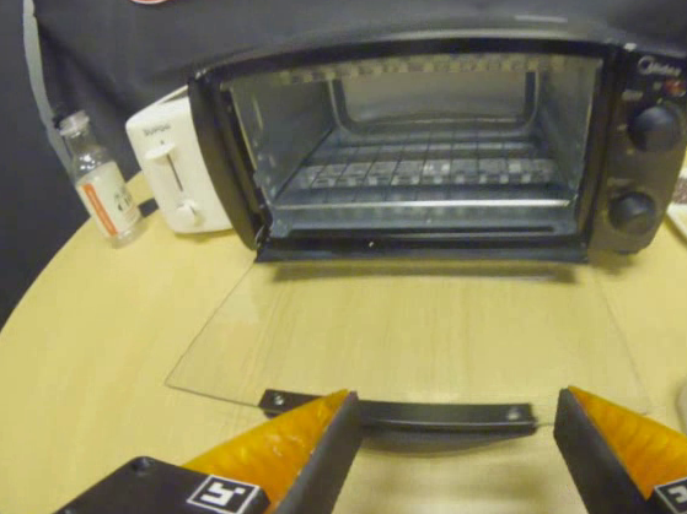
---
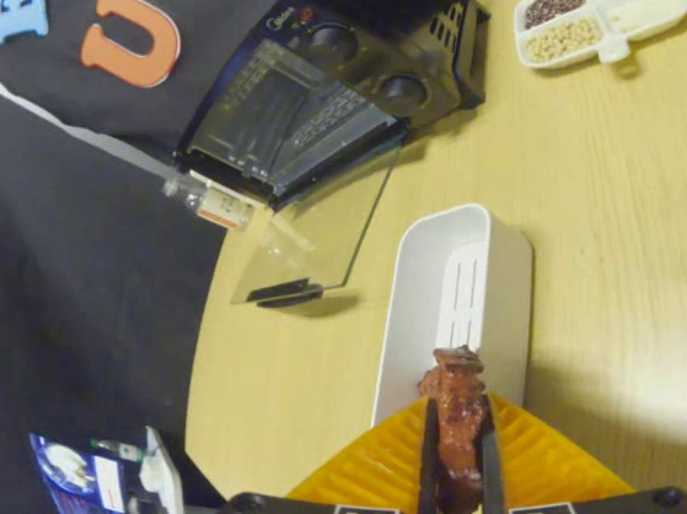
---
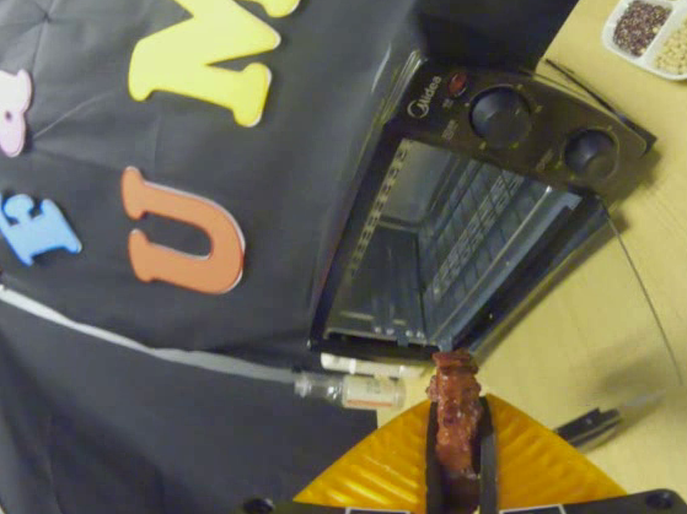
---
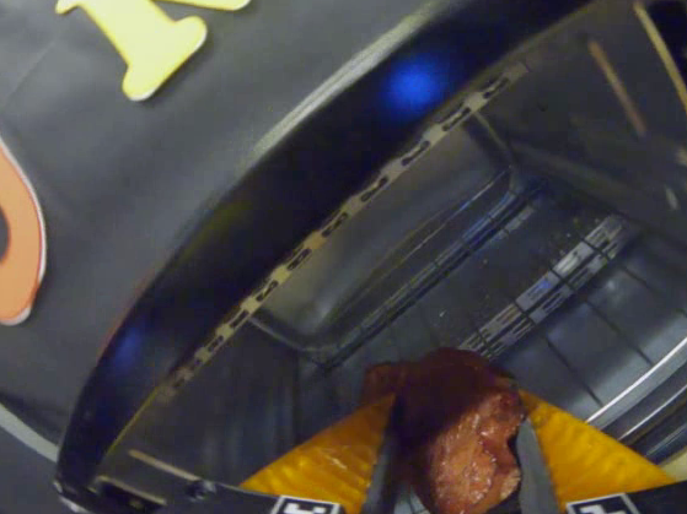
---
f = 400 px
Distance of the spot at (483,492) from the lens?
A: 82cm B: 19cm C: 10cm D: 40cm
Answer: C
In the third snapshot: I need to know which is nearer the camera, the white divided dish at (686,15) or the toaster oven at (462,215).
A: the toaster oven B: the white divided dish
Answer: B
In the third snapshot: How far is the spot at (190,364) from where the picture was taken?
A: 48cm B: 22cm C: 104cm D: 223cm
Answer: C
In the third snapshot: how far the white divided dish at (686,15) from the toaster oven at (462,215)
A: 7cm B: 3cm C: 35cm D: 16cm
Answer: C
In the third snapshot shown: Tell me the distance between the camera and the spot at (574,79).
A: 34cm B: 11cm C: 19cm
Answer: A
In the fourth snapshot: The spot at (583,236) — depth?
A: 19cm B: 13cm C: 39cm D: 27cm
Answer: A
